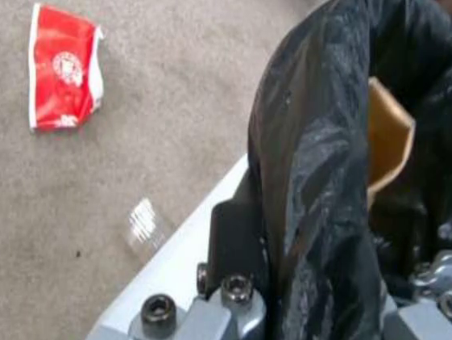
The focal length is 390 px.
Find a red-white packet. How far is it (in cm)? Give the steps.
Location: (66, 80)
Edge pixels: (29, 66), (98, 65)
Apparent size = √((98 − 29)² + (66 − 65)²) = 69 px
Physical size ≈ 9.7 cm
Distance from the camera = focal length × physical size / apparent size = 390 × 9.7 / 69 = 54.8 cm
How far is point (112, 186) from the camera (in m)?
0.57
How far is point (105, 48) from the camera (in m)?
0.66
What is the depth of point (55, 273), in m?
0.48
